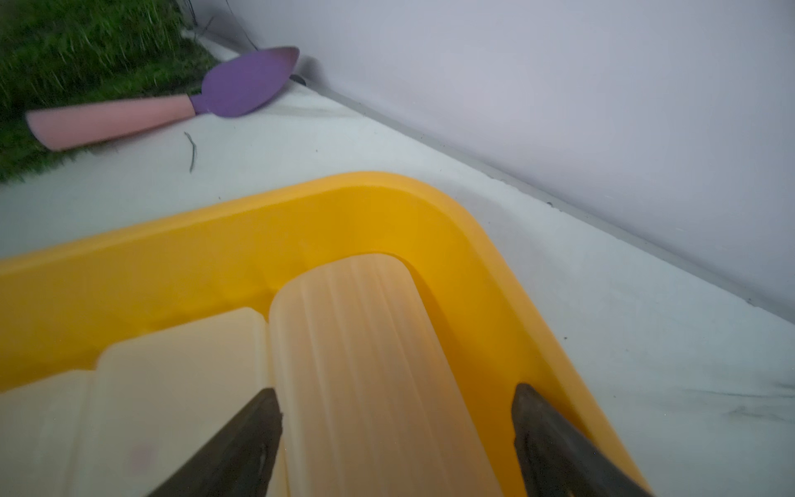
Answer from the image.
To be level with the ribbed case seen at (366, 366), the gripper must still advance 3.0 centimetres.
The arm's lateral step to align the jaws with the ribbed case seen at (366, 366) is 1.3 centimetres left.
